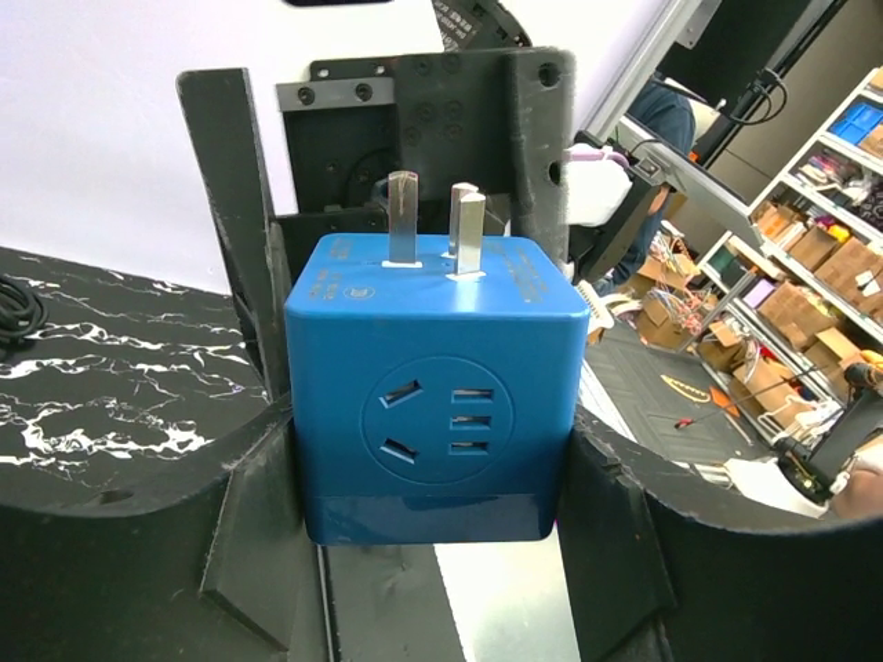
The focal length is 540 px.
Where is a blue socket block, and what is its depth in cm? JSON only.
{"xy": [436, 382], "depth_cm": 10.6}
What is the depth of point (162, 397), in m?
0.545
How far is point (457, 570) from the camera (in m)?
0.559
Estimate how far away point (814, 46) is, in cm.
396.7
